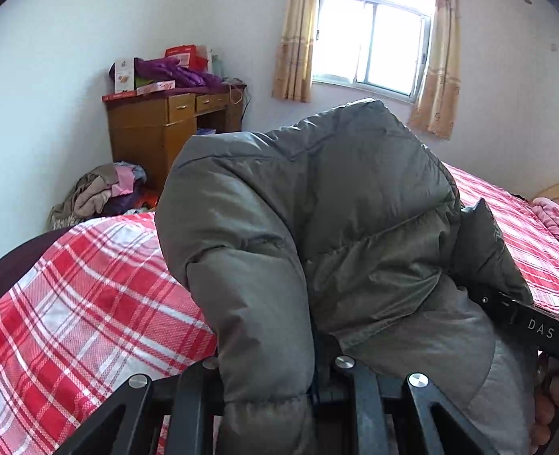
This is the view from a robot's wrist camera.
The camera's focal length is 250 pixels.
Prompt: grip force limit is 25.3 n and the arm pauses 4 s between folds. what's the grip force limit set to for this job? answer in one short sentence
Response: the grip force limit is 25.3 n.

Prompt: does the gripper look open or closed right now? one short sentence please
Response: it looks closed, with the grey fabric bunched up in front of it.

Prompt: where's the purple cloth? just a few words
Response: on top of the wooden cabinet

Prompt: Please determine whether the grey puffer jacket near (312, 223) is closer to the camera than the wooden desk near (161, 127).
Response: yes

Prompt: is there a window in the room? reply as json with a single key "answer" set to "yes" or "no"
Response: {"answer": "yes"}

